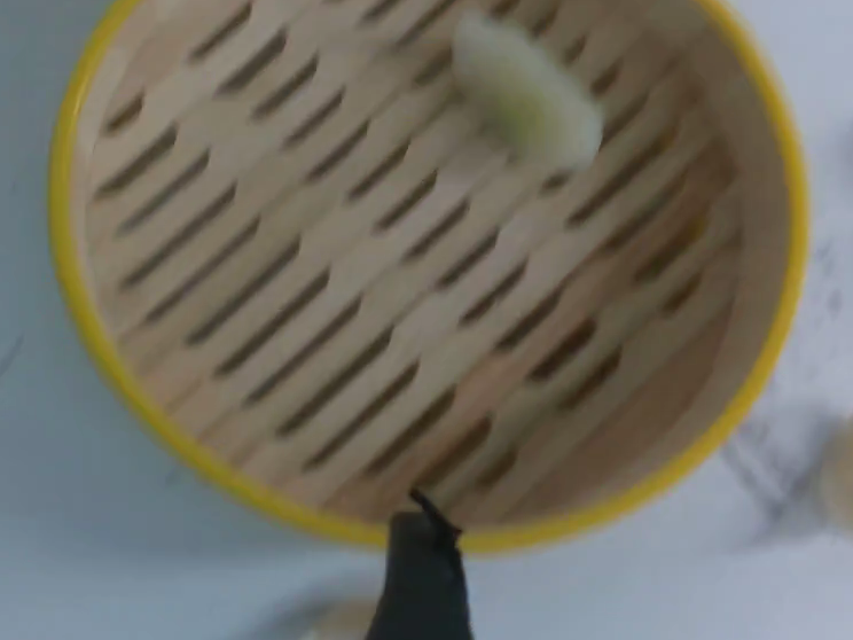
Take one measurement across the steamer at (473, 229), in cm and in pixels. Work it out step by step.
Physical size: about 22.3 cm
Opposite edges: (53, 229), (808, 229)
Size in pixels = 808 - 53 = 755 px
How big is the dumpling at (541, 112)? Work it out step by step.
Physical size: about 6.4 cm
Opposite edges: (456, 27), (592, 162)
Size in pixels = sqrt((592 - 456)^2 + (162 - 27)^2) = 192 px
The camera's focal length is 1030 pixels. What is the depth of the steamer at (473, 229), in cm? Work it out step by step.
Depth = focal length * physical size / size in pixels = 1030 * 22.3 / 755 = 30.4 cm
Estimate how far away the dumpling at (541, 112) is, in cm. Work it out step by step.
Depth = focal length * physical size / size in pixels = 1030 * 6.4 / 192 = 34.3 cm
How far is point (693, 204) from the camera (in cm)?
33.8
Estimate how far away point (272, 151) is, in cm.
34.4
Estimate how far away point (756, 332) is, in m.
0.309
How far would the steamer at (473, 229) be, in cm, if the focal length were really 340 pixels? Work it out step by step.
Depth = focal length * physical size / size in pixels = 340 * 22.3 / 755 = 10.0 cm
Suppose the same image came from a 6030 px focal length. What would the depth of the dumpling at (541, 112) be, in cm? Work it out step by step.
Depth = focal length * physical size / size in pixels = 6030 * 6.4 / 192 = 201.0 cm
